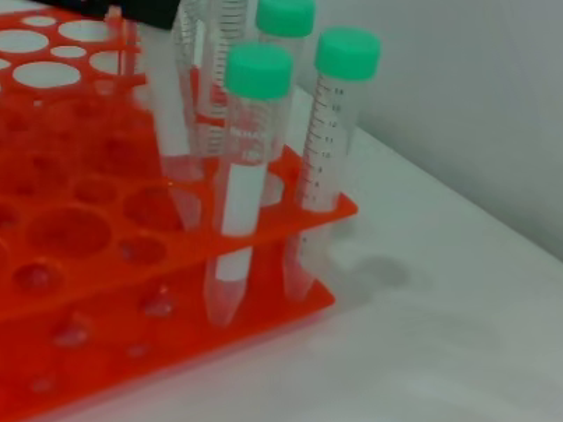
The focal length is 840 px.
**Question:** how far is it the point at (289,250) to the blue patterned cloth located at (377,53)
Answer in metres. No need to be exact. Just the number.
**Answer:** Not visible

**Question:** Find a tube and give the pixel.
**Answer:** (165,118)

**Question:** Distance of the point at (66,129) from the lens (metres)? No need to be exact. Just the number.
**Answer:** 0.35

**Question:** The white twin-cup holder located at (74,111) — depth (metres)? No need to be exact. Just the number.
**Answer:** Not visible

